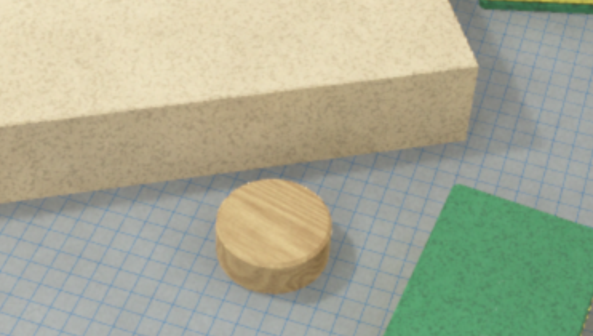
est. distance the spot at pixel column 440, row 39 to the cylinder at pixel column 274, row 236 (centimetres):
12.1
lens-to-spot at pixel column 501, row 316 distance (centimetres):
52.4
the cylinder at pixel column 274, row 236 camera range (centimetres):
56.1
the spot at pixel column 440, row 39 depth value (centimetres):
60.5
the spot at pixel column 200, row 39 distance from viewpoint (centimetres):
59.9
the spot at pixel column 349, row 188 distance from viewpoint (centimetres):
60.8
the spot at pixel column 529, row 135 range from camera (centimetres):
63.5
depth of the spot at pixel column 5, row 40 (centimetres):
59.3
